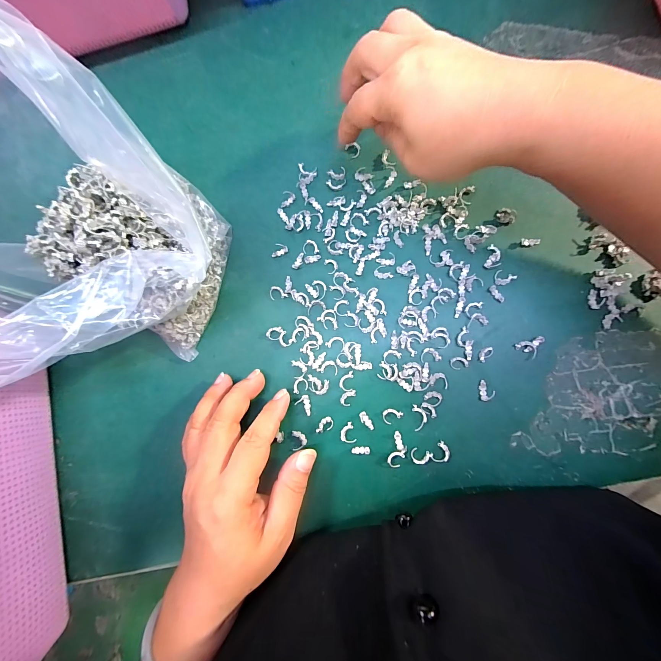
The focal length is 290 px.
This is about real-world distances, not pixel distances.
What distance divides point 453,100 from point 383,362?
162mm

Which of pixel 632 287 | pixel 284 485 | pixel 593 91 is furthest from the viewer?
pixel 632 287

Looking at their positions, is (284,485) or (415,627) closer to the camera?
(415,627)

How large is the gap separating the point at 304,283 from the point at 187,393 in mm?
133

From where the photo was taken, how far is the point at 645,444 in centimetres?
20.0

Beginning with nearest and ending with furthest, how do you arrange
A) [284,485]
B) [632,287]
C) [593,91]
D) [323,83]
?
[593,91]
[284,485]
[632,287]
[323,83]

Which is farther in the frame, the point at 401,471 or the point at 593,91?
the point at 401,471

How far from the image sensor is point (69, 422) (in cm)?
24.6

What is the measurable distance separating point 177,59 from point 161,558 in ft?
1.452

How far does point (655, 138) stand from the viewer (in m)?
0.125

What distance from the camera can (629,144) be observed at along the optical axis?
0.128 metres

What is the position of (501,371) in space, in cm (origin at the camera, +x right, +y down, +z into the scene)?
(12.6, 3.0, 21.5)

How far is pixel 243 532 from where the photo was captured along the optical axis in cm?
17.0

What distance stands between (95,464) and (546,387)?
35.9 cm

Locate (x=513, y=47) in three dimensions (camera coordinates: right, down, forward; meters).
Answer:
(0.154, -0.238, 0.244)

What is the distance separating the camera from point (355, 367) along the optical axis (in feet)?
0.739

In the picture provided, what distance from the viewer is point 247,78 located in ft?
0.881

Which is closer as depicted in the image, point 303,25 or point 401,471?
point 401,471

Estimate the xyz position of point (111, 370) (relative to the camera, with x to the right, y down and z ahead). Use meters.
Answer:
(-0.185, 0.033, 0.246)

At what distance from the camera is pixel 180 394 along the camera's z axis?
0.240 metres

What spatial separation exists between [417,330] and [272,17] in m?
0.321

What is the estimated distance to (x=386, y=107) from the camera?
0.168 m

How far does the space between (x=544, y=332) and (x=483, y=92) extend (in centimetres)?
16.1
